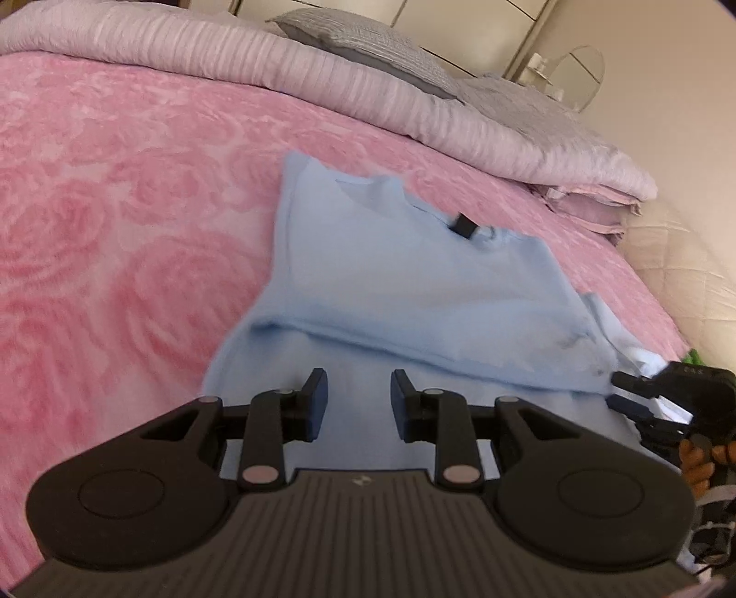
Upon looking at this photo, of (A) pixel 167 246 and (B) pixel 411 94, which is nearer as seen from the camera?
(A) pixel 167 246

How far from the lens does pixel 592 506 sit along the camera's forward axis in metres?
0.044

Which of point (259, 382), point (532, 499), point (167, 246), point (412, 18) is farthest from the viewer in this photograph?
point (412, 18)

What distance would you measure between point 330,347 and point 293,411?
3.23 inches

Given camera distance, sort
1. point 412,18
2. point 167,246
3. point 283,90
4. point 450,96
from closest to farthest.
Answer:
1. point 167,246
2. point 283,90
3. point 450,96
4. point 412,18

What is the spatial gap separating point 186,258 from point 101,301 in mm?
63

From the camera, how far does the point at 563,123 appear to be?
740 millimetres

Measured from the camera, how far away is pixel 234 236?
229 millimetres

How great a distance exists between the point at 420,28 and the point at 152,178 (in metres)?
2.011

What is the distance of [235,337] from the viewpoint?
0.510 ft

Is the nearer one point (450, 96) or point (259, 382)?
point (259, 382)

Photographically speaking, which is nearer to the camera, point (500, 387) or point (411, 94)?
point (500, 387)

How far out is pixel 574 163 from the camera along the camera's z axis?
66.5 cm

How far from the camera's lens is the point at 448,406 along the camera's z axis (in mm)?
93

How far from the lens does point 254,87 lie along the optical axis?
484 mm

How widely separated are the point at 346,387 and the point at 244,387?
0.050m

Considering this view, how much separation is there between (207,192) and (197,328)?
0.141 metres

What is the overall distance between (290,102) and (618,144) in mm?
1381

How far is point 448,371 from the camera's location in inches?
7.92

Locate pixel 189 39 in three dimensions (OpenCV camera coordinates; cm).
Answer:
(-27.8, -41.8, 38.1)

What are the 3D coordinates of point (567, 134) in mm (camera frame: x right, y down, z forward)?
(541, -438, 716)

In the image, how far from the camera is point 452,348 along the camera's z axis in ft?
0.695

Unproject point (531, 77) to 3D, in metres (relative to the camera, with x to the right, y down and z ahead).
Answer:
(0.944, -1.246, 1.461)
